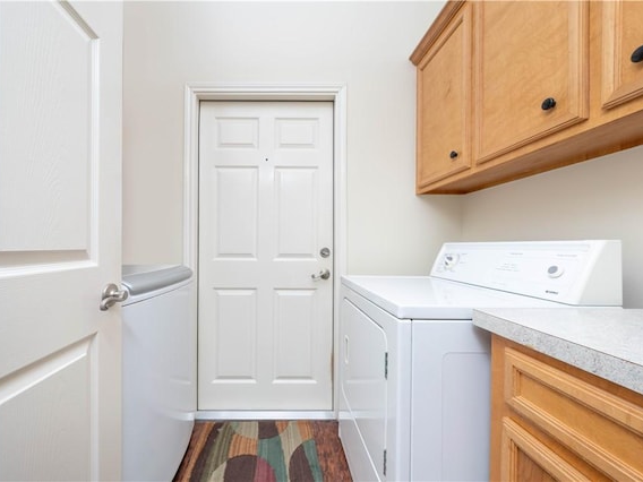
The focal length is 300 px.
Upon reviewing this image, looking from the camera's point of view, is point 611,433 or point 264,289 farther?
point 264,289

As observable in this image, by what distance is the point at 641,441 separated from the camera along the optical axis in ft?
1.47

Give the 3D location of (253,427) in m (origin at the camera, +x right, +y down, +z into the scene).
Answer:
(-0.41, 1.11, 1.76)

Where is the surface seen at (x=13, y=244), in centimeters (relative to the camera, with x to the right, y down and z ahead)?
(-56, 1, 53)

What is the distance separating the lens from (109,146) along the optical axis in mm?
793

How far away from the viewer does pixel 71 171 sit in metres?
0.67

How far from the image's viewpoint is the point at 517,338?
2.17 ft

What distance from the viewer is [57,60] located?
0.62 meters

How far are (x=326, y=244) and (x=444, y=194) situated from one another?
32.1 inches

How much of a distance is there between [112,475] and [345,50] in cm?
225

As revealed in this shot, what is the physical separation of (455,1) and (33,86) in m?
1.58

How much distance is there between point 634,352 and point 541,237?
97cm

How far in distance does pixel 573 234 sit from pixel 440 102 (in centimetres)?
87

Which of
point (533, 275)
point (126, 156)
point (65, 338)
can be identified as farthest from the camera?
point (126, 156)

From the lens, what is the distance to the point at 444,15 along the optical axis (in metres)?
1.42

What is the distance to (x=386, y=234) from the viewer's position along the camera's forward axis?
1895 mm

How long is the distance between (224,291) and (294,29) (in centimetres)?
169

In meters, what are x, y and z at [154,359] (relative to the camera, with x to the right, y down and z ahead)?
(-0.63, 0.44, 1.10)

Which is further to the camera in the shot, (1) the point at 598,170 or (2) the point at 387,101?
(2) the point at 387,101

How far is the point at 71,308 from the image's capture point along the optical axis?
656mm

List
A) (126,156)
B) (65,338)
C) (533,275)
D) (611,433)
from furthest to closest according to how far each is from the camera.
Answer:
(126,156) → (533,275) → (65,338) → (611,433)

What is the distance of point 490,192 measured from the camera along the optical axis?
5.47 feet

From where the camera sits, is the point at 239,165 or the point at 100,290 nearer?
the point at 100,290
